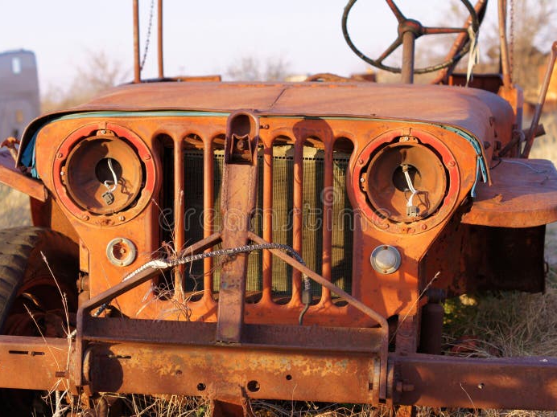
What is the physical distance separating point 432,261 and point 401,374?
2.77 feet

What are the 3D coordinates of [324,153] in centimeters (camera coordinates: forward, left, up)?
(300, -18, 22)

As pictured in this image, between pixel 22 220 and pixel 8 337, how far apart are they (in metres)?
5.59

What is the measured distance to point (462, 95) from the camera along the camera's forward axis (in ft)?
11.9

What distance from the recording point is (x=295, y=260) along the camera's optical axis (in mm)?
2644

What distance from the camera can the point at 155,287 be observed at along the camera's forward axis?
313 cm

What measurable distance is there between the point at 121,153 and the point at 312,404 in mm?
1332

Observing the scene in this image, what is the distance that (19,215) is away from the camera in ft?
27.7

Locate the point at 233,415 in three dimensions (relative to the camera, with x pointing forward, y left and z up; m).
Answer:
(2.90, 0.17, -0.78)

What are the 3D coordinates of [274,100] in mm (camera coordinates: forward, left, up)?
(3387, 19, 474)

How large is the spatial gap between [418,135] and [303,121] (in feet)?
1.46

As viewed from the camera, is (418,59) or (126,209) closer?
(126,209)

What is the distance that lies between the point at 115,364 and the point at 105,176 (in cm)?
85

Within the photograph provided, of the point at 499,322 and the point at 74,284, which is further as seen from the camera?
the point at 499,322

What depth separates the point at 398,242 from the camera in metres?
2.97

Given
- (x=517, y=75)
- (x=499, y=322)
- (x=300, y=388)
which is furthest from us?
(x=517, y=75)

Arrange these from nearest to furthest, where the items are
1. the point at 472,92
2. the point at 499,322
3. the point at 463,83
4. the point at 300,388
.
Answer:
the point at 300,388 < the point at 472,92 < the point at 499,322 < the point at 463,83

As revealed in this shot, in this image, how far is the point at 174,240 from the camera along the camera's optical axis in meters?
3.04

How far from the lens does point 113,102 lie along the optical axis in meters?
3.50

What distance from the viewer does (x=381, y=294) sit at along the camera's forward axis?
300cm

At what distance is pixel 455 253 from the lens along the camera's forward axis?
3557 mm

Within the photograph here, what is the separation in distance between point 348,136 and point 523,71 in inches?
755

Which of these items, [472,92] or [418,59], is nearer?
[472,92]
